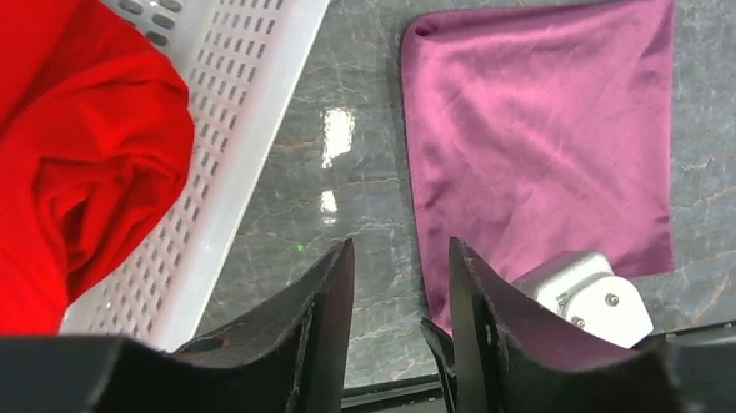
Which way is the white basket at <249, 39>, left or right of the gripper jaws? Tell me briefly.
Hmm, left.
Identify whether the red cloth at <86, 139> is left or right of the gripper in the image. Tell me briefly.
Left, as far as I can tell.
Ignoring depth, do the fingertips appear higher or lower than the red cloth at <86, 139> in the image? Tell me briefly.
The fingertips are lower in the image.
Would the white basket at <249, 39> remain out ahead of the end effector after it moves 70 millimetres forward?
yes
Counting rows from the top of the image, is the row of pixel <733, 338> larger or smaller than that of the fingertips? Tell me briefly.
The row number is larger for pixel <733, 338>.
